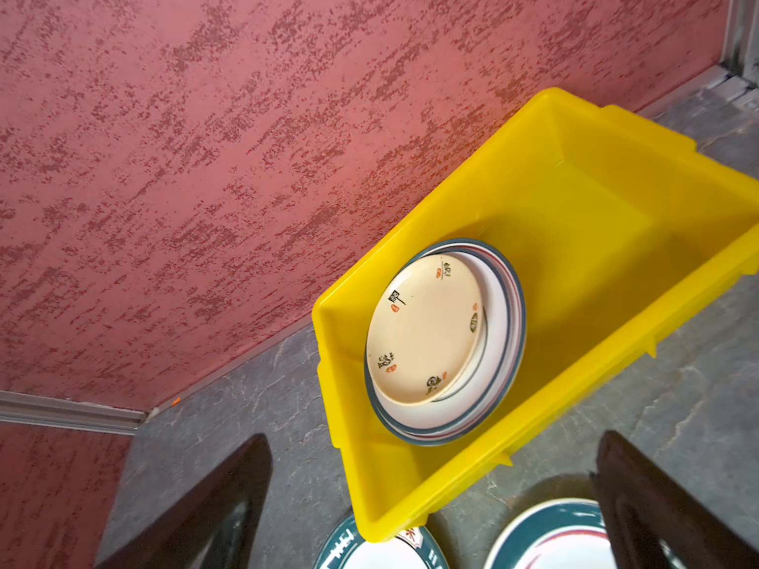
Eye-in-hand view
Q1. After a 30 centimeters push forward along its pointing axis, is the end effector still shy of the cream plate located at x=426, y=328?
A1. No.

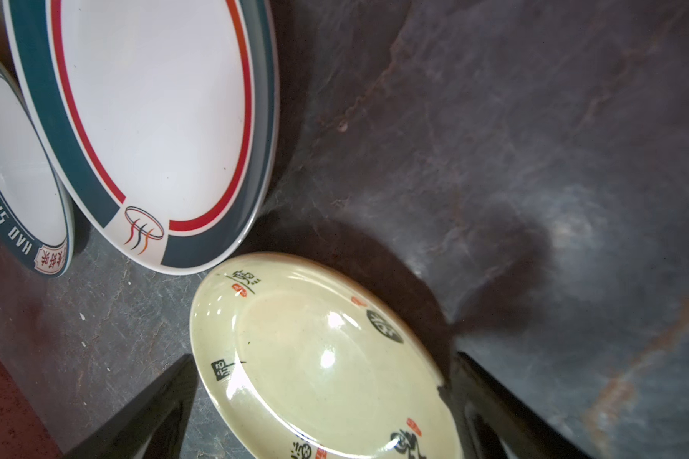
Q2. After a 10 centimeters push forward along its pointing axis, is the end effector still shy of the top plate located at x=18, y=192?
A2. Yes.

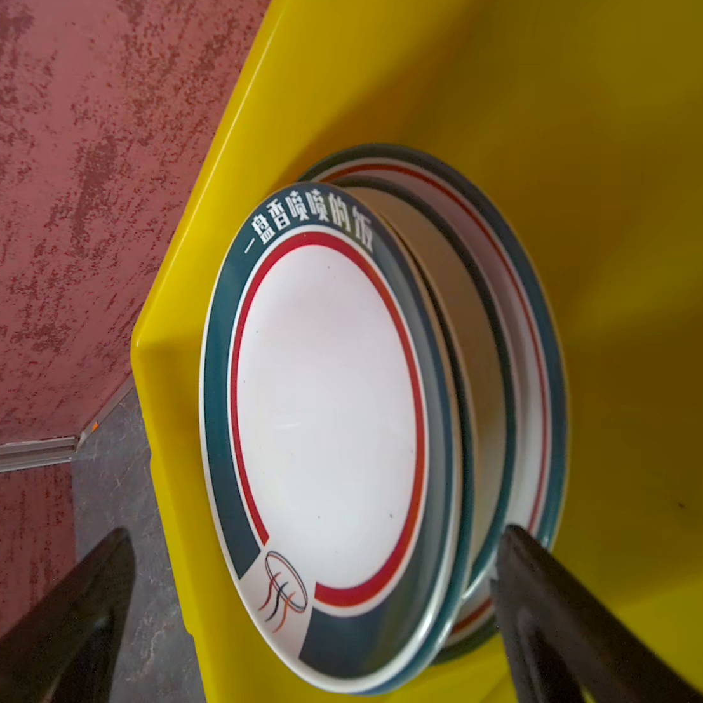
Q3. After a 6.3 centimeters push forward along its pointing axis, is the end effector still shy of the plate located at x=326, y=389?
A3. Yes.

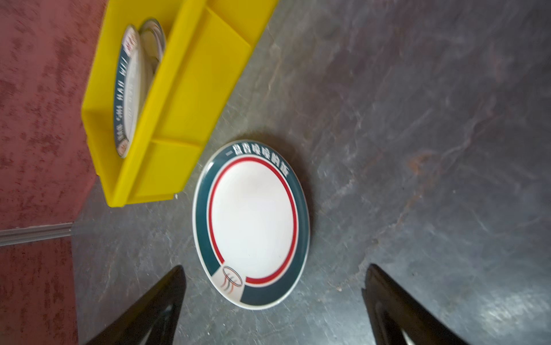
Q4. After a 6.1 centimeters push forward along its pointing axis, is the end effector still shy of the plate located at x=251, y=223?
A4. Yes.

